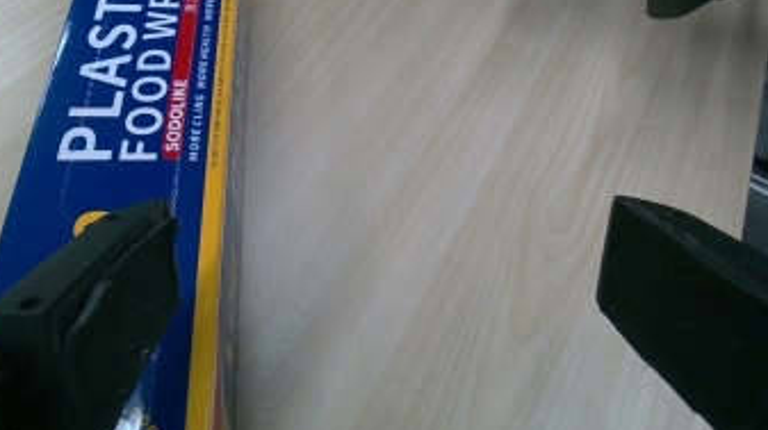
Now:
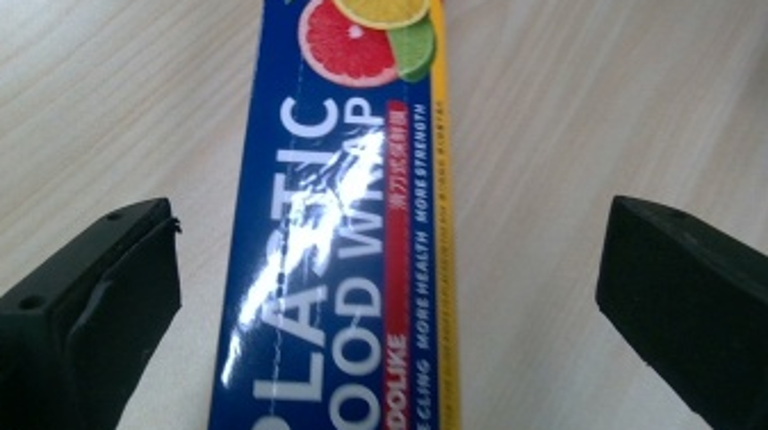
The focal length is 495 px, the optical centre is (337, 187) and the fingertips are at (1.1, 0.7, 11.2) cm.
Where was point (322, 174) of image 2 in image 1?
out of view
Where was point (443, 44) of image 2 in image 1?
out of view
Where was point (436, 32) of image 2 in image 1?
out of view
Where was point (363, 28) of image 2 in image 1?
out of view
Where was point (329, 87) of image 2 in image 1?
out of view
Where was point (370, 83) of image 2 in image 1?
out of view
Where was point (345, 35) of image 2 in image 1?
out of view
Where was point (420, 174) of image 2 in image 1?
out of view
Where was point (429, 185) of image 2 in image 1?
[218, 0]
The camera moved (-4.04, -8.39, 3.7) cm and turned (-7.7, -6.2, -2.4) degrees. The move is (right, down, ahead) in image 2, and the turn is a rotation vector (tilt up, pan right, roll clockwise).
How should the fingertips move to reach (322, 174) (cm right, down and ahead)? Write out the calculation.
Same point in image 1: out of view, so can't triangulate
Estimated depth ≈ 11.8 cm
Right of the camera = (x - centre x) * depth / focal length = (322 - 337) * 11.8 / 495 = -0.4 cm
Down from the camera = (y - centre y) * depth / focal length = (174 - 187) * 11.8 / 495 = -0.3 cm
From the fingertips = (right, down, depth) - fingertips = (-0.4, -0.3, 11.8) - (1.1, 0.7, 11.2) = (-1.5, -1.0, 0.6) cm
Would the fingertips close on that exact spot? maybe
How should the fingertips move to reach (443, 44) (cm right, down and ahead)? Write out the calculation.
Same point in image 1: out of view, so can't triangulate
Estimated depth ≈ 13.5 cm
Right of the camera = (x - centre x) * depth / focal length = (443 - 337) * 13.5 / 495 = 2.9 cm
Down from the camera = (y - centre y) * depth / focal length = (44 - 187) * 13.5 / 495 = -3.9 cm
From the fingertips = (right, down, depth) - fingertips = (2.9, -3.9, 13.5) - (1.1, 0.7, 11.2) = (1.8, -4.6, 2.3) cm
Would the fingertips close on that exact spot? no
